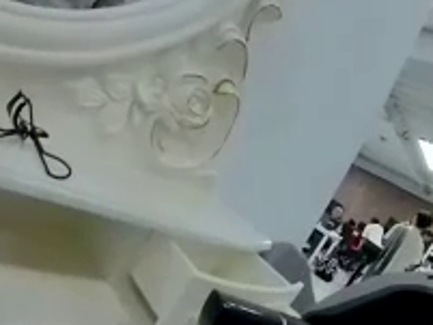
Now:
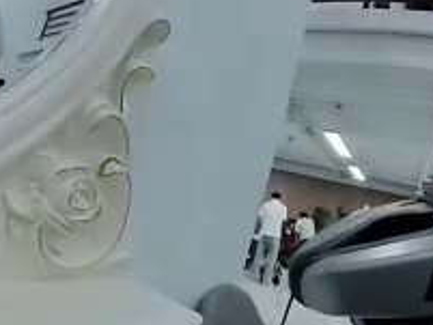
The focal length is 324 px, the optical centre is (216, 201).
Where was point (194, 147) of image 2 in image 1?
[298, 99]
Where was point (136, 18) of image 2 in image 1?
out of view
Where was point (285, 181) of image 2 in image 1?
[364, 181]
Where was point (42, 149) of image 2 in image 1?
[175, 51]
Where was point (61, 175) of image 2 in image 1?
[185, 79]
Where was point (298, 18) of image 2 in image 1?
[419, 12]
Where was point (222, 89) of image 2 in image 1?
[335, 53]
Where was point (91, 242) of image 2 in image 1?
[192, 149]
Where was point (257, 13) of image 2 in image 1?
out of view
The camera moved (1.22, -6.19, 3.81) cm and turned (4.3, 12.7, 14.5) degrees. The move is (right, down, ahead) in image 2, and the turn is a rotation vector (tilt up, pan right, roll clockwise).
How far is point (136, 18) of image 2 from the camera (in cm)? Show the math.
In image 1: out of view, so can't triangulate
Estimated depth ≈ 31.6 cm
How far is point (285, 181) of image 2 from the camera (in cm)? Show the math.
In image 1: (364, 181)
Lens distortion: too large to triangulate
Estimated depth ≈ 504.0 cm
